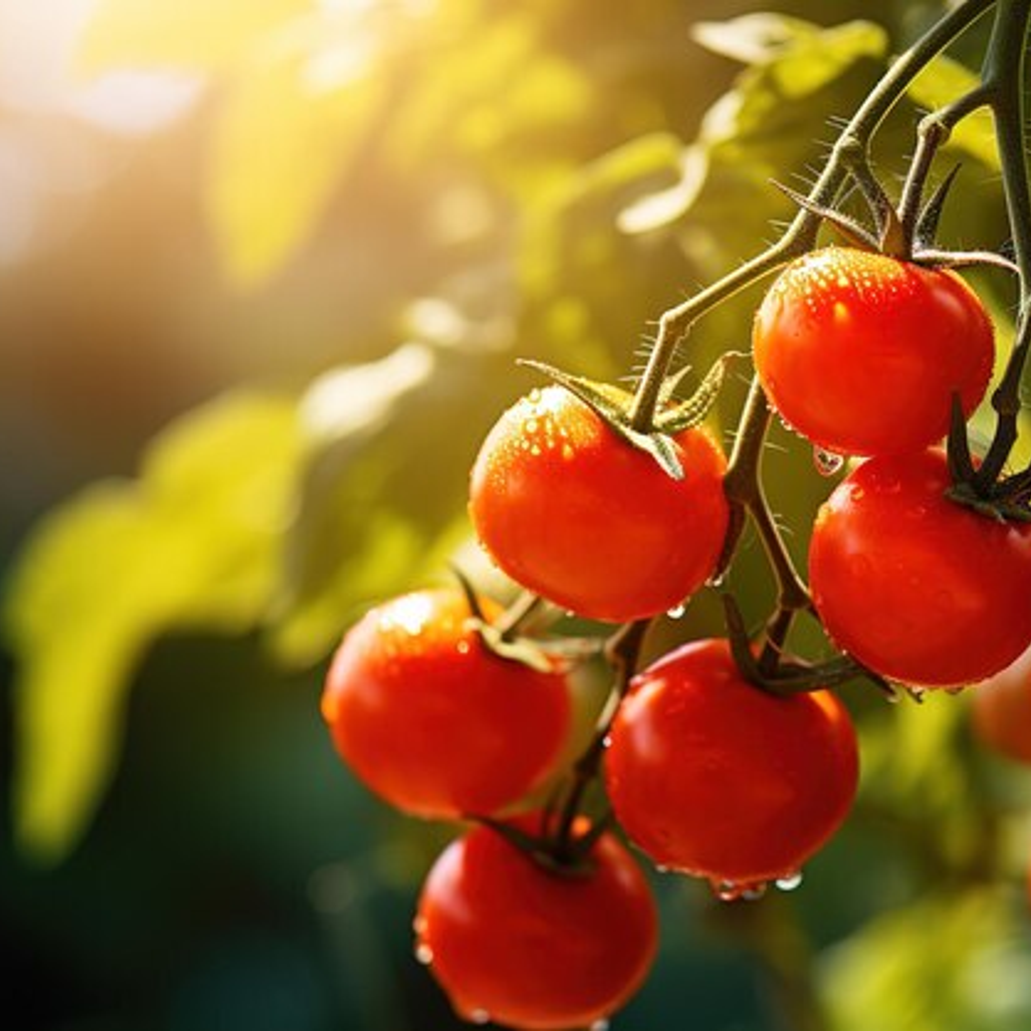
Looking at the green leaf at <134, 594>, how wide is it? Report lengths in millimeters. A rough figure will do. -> 44
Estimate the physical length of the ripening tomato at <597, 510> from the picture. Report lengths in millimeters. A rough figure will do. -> 31
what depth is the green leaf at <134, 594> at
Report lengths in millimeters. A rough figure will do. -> 599
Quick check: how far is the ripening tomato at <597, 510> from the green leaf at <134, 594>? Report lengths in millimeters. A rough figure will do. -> 243
